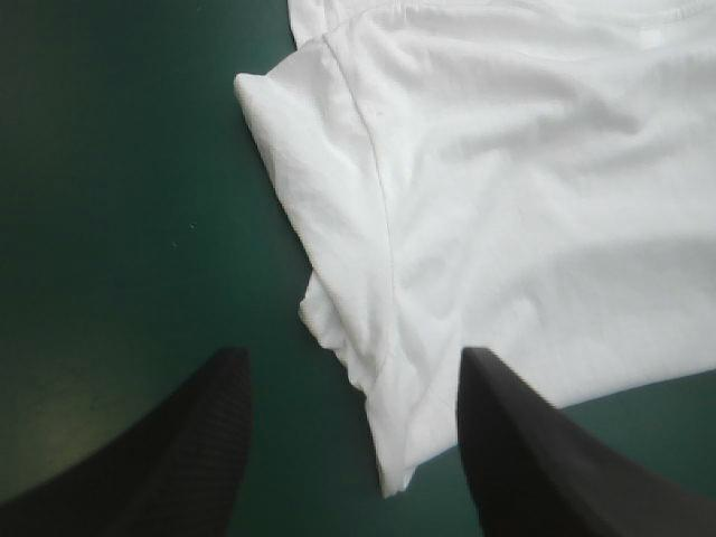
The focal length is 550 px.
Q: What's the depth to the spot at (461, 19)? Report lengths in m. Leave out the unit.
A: 0.335
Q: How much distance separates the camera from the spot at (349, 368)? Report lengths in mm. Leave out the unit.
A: 300
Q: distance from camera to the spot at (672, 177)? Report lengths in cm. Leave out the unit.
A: 32.8
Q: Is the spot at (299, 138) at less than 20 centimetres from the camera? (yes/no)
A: No
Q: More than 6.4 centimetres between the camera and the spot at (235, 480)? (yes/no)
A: Yes
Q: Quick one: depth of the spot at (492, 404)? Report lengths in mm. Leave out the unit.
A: 95
